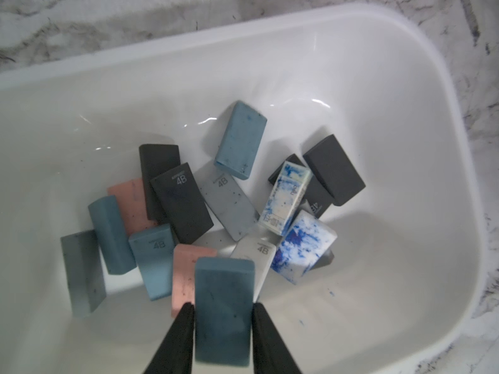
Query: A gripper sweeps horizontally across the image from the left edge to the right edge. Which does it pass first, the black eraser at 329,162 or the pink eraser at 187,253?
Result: the pink eraser
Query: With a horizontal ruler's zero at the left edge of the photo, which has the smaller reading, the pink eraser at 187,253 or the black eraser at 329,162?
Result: the pink eraser
